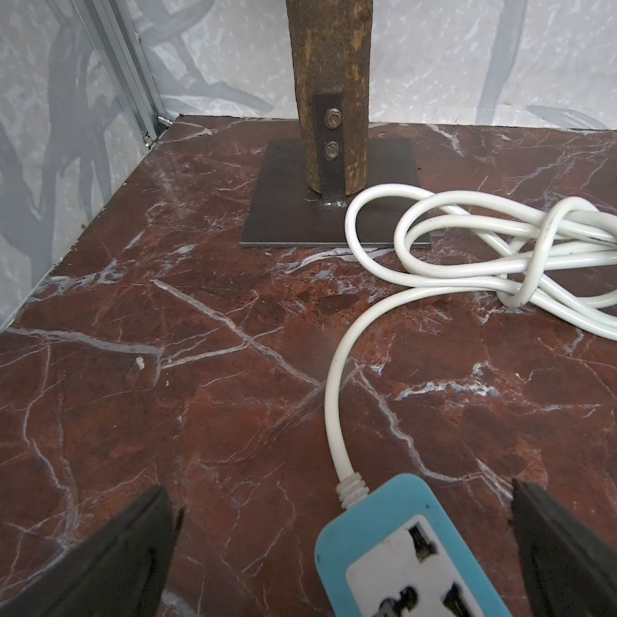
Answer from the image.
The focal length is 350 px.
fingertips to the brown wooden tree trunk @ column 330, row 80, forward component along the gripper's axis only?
190 mm

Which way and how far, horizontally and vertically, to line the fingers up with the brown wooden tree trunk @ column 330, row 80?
6 mm left, 109 mm up

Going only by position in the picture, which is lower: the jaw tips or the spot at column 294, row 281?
the jaw tips

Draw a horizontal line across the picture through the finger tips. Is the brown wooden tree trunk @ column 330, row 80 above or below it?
above

